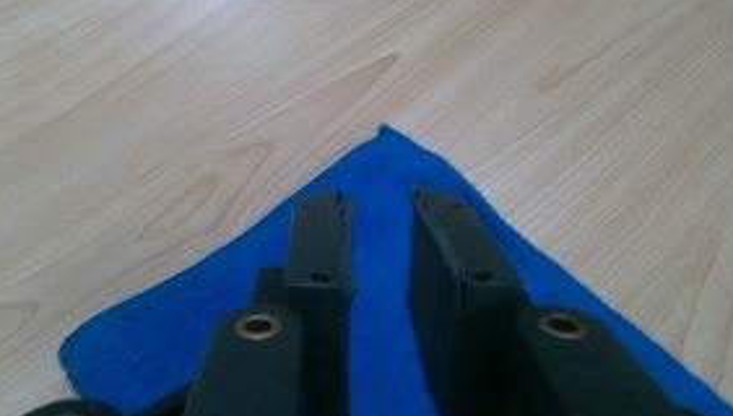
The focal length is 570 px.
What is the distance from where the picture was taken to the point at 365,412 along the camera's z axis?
0.172m

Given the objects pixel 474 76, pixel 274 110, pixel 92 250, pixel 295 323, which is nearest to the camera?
pixel 295 323

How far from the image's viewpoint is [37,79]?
21.5cm

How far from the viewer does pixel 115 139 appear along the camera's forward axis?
207mm

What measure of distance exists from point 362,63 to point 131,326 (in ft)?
0.466

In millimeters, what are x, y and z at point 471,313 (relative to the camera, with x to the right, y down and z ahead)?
(14, 14, 78)

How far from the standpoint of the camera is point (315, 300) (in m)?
0.078

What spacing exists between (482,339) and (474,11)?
221 mm

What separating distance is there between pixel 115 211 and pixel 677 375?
197 mm

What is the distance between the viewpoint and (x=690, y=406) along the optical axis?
187mm

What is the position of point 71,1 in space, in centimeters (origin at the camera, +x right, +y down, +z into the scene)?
(-13.0, -9.1, 23.7)

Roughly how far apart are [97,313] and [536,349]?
15.2cm

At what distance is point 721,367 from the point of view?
20.0 cm

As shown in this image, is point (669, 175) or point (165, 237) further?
point (669, 175)

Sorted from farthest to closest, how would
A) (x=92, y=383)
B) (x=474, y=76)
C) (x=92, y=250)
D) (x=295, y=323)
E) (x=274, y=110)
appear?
(x=474, y=76) > (x=274, y=110) > (x=92, y=250) > (x=92, y=383) > (x=295, y=323)

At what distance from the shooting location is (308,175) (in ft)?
0.696

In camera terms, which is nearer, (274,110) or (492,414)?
(492,414)

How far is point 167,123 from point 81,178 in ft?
0.125

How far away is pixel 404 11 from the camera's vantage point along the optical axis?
26.2 centimetres

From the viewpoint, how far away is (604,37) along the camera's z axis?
27.2 cm

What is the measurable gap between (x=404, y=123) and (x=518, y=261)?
71 mm

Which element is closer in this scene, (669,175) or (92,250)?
(92,250)

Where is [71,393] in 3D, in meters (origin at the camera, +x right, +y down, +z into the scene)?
(-0.089, 0.056, 0.163)
